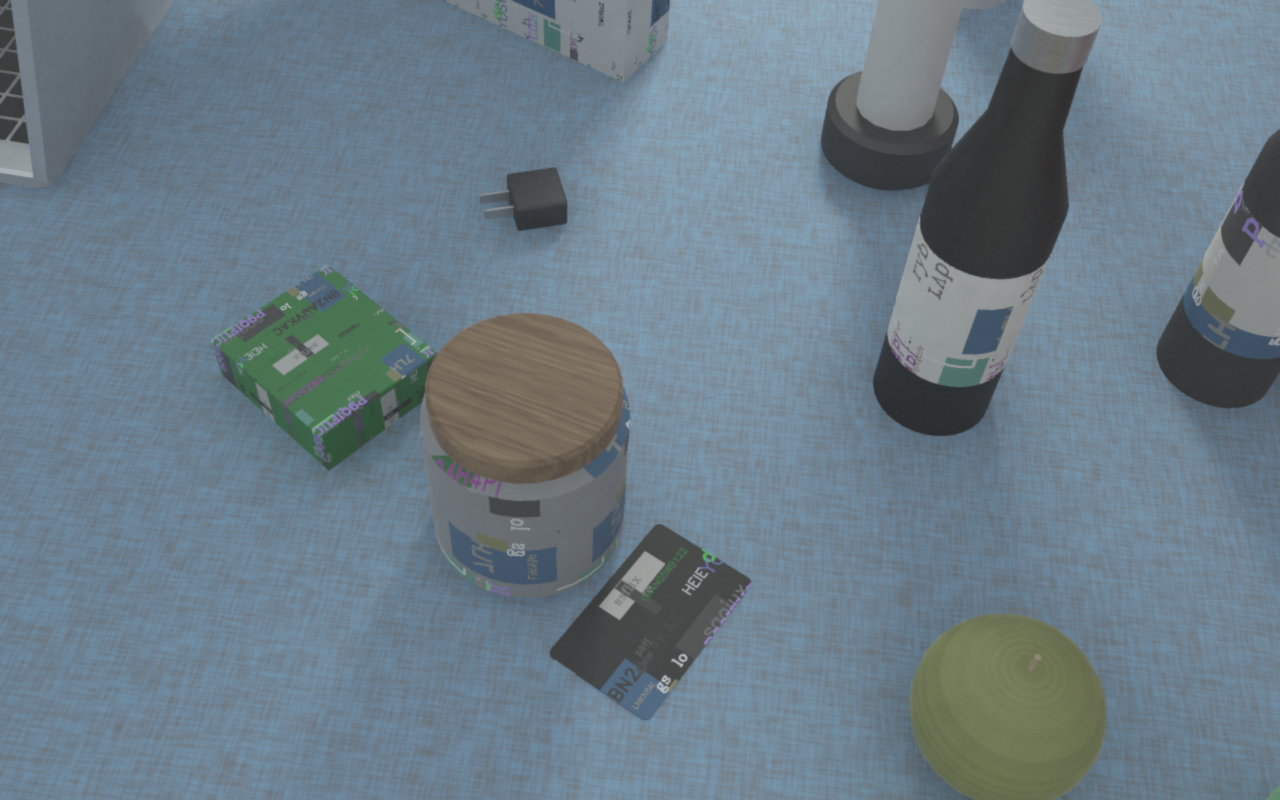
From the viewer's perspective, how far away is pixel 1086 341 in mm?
714

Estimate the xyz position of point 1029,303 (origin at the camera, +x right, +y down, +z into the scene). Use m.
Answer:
(0.178, -0.044, 0.609)

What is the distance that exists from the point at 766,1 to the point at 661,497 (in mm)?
405

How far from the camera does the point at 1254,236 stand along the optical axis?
0.613 m

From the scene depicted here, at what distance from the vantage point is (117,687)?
568mm

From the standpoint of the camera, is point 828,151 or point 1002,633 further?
point 828,151

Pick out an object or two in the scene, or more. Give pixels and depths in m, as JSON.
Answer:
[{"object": "jar", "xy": [526, 453], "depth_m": 0.524}, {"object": "bottle", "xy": [986, 231], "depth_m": 0.561}]

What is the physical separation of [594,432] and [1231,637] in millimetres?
312

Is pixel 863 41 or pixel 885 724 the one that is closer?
pixel 885 724

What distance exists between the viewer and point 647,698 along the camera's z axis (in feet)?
1.885

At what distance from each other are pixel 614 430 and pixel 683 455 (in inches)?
4.59

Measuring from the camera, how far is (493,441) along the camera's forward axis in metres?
0.527

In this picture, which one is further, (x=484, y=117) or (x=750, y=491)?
(x=484, y=117)

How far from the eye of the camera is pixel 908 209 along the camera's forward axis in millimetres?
770

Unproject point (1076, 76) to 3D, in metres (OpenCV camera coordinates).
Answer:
(0.169, -0.126, 0.517)

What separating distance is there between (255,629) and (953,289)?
34.3 cm

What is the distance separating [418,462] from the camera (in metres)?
0.646

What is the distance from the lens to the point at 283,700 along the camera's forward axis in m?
0.567
